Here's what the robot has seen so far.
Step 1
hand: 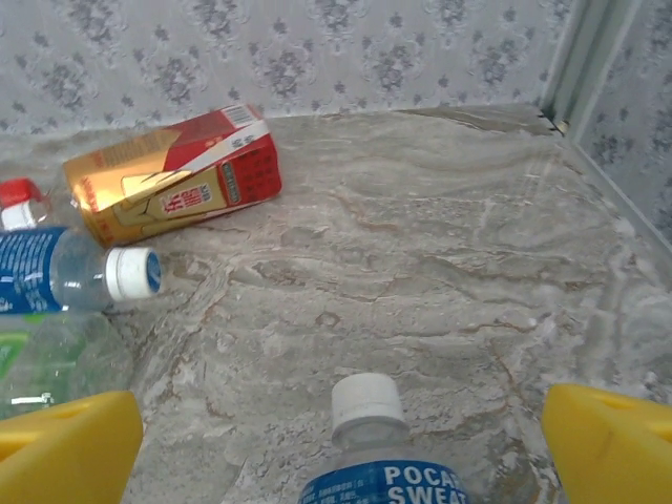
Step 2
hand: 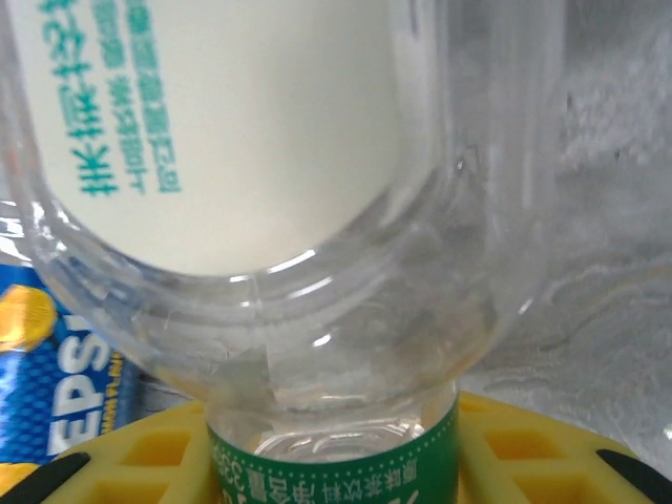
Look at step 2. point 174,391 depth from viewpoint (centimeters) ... 15.1
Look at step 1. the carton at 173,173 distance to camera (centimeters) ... 27.3
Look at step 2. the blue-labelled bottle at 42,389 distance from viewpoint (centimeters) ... 10.6
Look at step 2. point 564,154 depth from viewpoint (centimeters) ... 10.5
